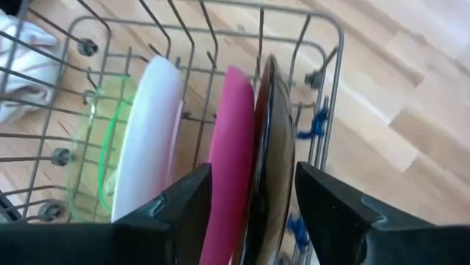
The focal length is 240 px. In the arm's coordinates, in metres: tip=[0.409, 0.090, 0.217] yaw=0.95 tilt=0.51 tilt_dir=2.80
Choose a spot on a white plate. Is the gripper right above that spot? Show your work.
White plate: pixel (147, 133)
Where the gripper would land: (259, 171)
Gap right in the picture ≈ -0.077 m
Gap up in the picture ≈ 0.023 m
Picture right, in the arm's axes = (cos(yaw), sin(yaw)) = (cos(0.95), sin(0.95)) = (0.582, 0.813)
Picture up, in the arm's axes = (-sin(yaw), cos(yaw)) = (-0.813, 0.582)
Move = gap right × picture right + gap up × picture up = -0.077 × (0.582, 0.813) + 0.023 × (-0.813, 0.582) = (-0.064, -0.049) m
New position = tip + move = (0.409, 0.090) + (-0.064, -0.049) = (0.345, 0.041) m
Length of the move = √((-0.064)² + (-0.049)²) = 0.081 m
Lined up (within 0.02 m)? 0.081 ≥ 0.02, so no
